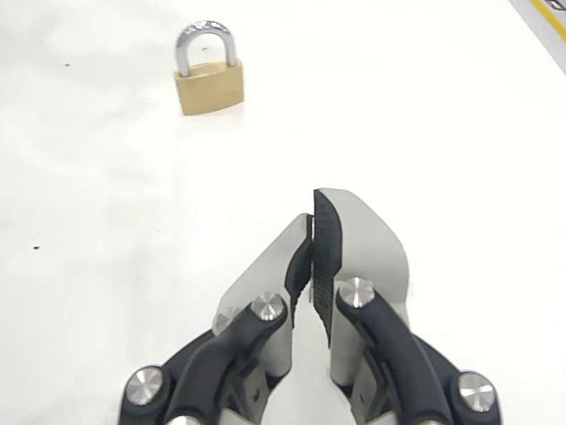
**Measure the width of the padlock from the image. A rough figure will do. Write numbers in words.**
Four centimetres

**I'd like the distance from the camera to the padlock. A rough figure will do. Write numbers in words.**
Twenty-three centimetres

